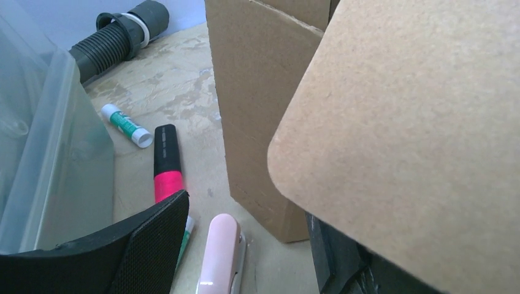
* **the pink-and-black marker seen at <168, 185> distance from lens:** 25 centimetres
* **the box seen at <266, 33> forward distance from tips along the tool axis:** 3 centimetres
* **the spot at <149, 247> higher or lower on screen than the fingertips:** Lower
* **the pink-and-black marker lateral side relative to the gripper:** Left
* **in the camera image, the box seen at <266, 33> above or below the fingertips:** Above
